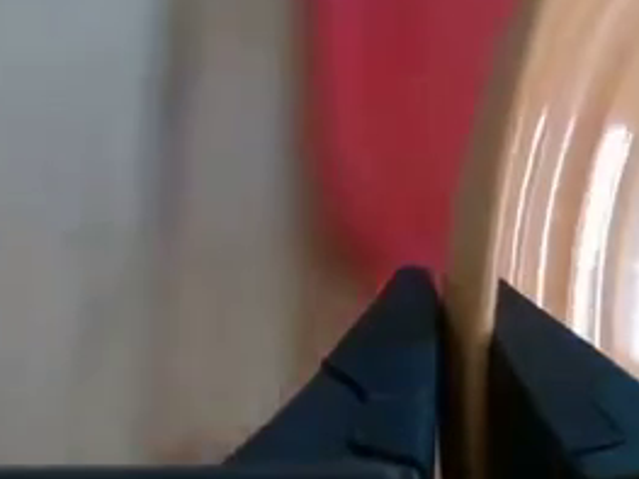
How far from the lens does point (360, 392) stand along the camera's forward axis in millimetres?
71

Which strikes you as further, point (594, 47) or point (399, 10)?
point (399, 10)

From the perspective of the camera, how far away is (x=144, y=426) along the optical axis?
0.767 feet

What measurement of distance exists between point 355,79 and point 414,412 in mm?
230

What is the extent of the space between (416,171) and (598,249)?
158 mm

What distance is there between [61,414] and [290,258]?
82 mm

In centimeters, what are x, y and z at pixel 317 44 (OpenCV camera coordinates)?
(-0.1, -7.1, 28.4)

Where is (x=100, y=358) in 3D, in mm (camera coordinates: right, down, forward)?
(-62, 34, 235)

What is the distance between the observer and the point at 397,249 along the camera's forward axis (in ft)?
0.886

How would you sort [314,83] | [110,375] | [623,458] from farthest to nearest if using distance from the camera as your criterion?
1. [314,83]
2. [110,375]
3. [623,458]

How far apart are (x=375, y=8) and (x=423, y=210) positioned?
0.270 feet

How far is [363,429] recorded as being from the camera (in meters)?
0.064

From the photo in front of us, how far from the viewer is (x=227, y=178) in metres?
0.263

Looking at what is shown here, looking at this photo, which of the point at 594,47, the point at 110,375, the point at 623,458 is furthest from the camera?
the point at 110,375

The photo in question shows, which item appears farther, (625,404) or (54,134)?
(54,134)

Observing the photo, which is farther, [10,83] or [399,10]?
[399,10]

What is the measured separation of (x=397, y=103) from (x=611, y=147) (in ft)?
0.545

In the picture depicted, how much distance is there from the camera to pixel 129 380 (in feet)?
0.774

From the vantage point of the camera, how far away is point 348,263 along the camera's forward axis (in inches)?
10.55

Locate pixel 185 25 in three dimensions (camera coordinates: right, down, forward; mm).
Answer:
(-46, -75, 273)

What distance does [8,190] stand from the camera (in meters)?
0.240

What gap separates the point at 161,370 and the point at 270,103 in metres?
0.098

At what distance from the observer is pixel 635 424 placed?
64 millimetres
